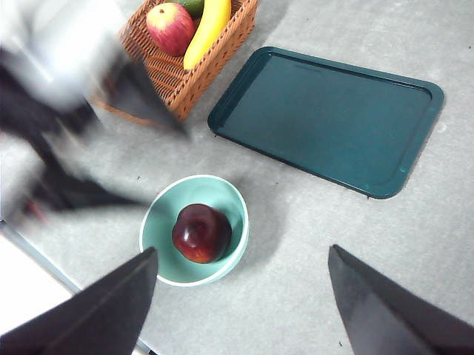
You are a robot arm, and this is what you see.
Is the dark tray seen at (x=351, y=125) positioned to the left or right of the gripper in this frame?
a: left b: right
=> b
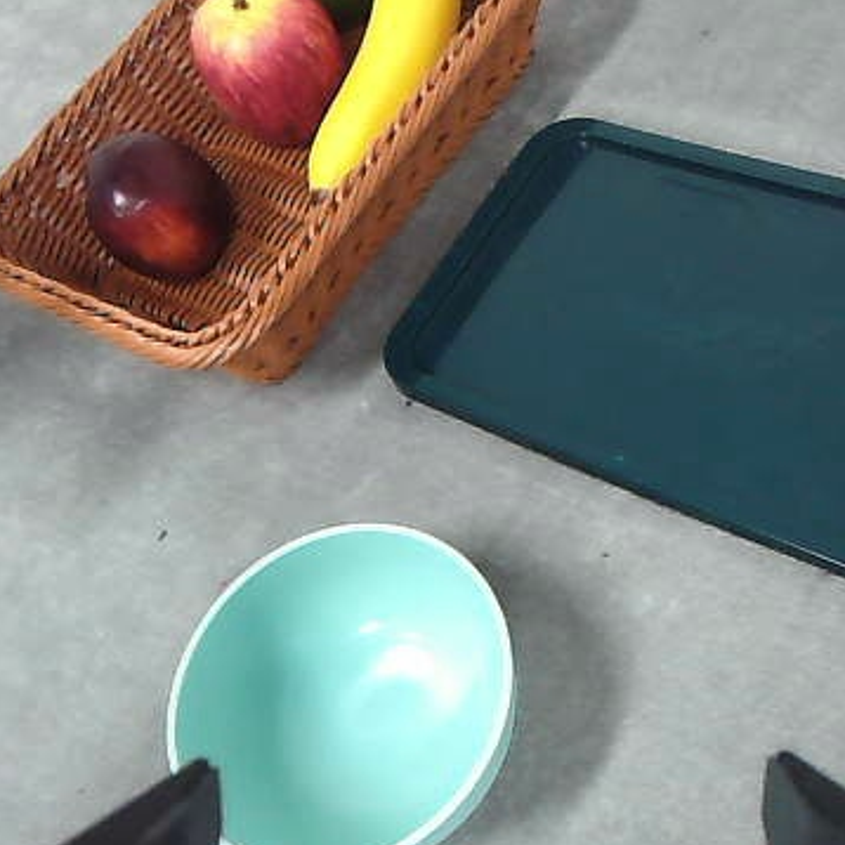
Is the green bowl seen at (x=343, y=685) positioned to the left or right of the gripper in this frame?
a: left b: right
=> a
